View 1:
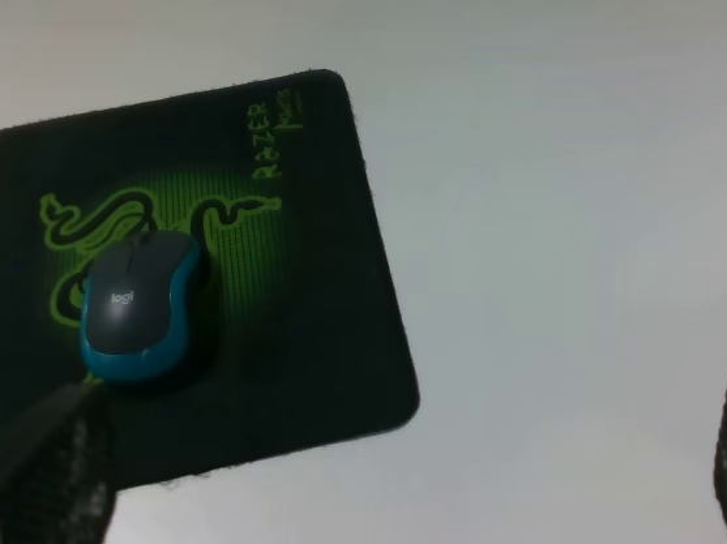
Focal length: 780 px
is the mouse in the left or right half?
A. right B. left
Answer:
B.
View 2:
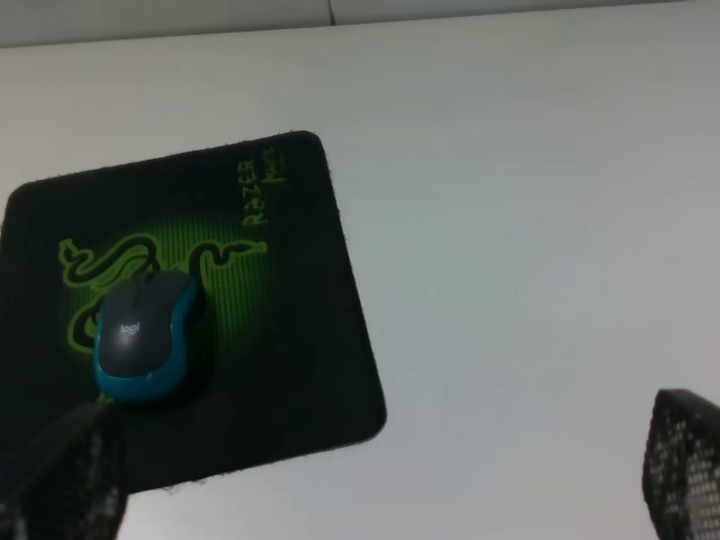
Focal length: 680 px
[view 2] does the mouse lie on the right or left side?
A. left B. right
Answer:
A.
